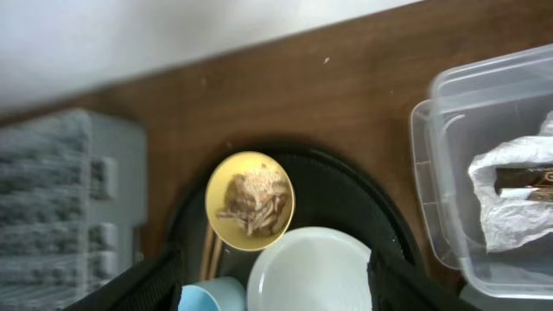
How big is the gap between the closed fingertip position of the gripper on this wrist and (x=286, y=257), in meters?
0.287

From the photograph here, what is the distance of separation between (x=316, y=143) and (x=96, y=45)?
35.9 cm

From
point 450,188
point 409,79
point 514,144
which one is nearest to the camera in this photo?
point 514,144

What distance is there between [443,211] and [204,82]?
387 millimetres

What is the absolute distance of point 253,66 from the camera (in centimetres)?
43.4

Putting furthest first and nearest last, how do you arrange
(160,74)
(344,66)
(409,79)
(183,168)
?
(160,74) > (183,168) > (344,66) > (409,79)

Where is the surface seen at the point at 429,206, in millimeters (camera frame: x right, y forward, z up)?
(178, 318, -59)

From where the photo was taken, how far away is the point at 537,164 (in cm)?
26.8

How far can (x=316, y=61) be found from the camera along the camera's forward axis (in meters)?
0.398

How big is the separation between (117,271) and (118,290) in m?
0.417

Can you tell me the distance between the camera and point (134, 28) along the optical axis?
0.385 meters

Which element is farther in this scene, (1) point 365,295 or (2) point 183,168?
(2) point 183,168

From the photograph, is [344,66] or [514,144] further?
[344,66]

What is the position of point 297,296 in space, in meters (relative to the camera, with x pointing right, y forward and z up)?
(0.030, 0.355, -0.180)

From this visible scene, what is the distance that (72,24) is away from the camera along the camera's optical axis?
36.9cm

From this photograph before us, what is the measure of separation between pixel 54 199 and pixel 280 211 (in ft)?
1.477

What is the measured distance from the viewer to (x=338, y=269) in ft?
1.122

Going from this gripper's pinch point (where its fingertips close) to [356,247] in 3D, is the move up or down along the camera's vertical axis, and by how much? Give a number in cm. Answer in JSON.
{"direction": "down", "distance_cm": 7.6}

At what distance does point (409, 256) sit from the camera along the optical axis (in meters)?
0.312

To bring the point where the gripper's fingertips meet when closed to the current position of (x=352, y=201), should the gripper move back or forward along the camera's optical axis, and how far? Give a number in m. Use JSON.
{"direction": "forward", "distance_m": 0.254}

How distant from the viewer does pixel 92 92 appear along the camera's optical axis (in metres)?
0.561

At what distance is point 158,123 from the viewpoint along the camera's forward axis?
48.5 centimetres

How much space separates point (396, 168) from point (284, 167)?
0.141 m

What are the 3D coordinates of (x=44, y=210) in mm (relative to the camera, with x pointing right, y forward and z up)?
(-439, 530, -106)

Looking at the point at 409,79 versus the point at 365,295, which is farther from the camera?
the point at 409,79

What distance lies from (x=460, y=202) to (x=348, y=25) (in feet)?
0.877

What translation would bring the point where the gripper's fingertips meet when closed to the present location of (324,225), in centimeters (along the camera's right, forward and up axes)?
(6.4, 26.2, -5.5)
